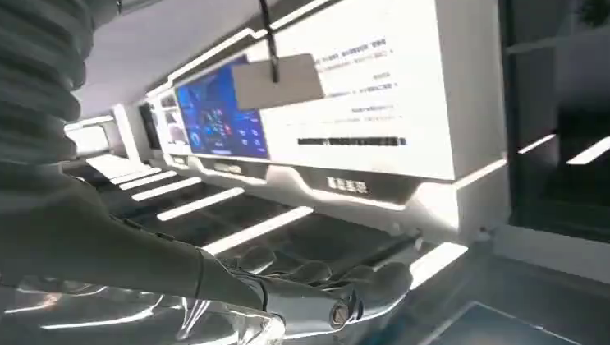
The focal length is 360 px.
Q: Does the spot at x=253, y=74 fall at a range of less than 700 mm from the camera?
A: No.
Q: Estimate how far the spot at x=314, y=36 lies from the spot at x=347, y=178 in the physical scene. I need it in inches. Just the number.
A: 59.3
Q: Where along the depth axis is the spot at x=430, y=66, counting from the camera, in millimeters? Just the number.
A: 2771
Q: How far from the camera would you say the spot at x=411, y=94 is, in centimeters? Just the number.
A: 295.3
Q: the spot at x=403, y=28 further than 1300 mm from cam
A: Yes.
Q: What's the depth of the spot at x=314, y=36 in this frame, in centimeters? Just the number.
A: 367.5
